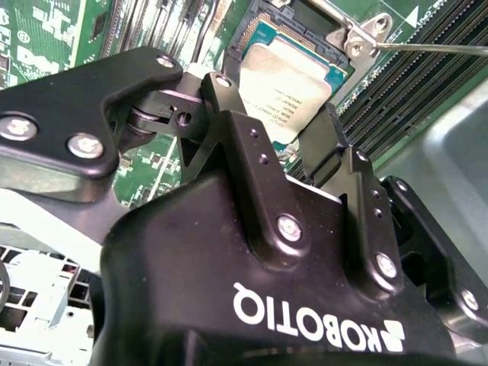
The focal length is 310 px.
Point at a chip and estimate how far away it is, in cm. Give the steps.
Position in the image: (293, 76)
Edge pixels: (241, 64), (316, 114)
Apparent size = √((316 − 241)² + (114 − 64)²) = 90 px
True size ≈ 4.0 cm
Distance = focal length × true size ÷ apparent size = 310 × 4.0 ÷ 90 = 13.8 cm
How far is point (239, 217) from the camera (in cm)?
6.6
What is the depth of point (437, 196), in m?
0.151
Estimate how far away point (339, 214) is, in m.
0.085
